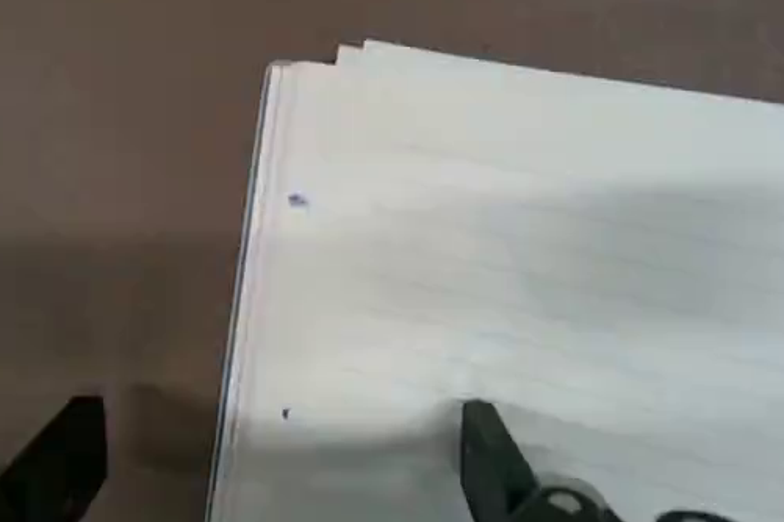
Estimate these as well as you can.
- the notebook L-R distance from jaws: 0.07 m right
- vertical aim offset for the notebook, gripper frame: 0.04 m up
